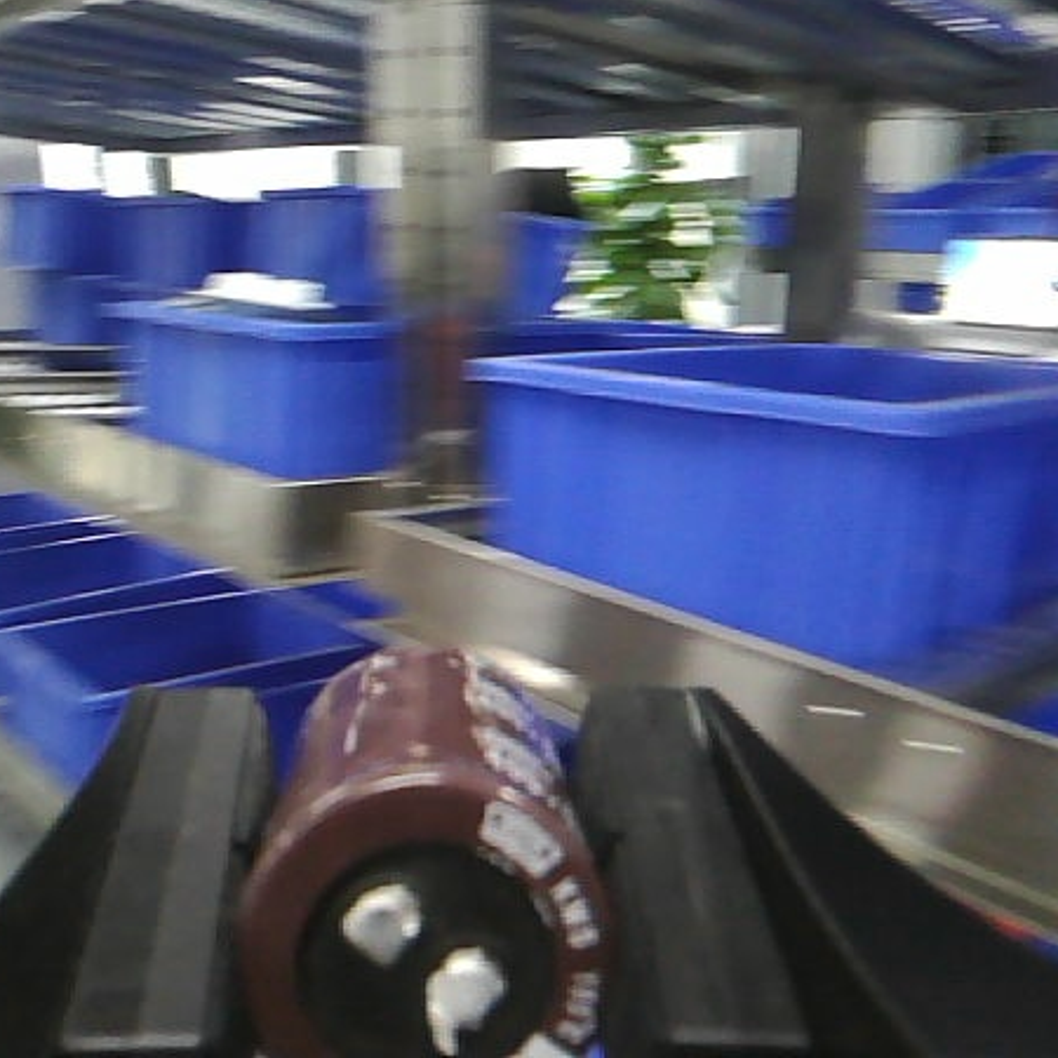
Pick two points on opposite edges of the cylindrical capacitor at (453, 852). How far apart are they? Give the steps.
Actual size ≈ 2.8 cm
Endpoints: (257, 852), (591, 852)
Apparent size = 591 - 257 = 334 px
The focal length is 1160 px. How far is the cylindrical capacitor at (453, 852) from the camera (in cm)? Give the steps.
Depth = focal length · actual size / apparent size = 1160 · 2.8 / 334 = 9.7 cm
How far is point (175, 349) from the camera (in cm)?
121.8
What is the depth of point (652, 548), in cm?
79.1
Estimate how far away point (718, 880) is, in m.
0.093
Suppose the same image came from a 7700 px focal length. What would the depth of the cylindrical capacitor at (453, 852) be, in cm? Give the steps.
Depth = focal length · actual size / apparent size = 7700 · 2.8 / 334 = 64.6 cm
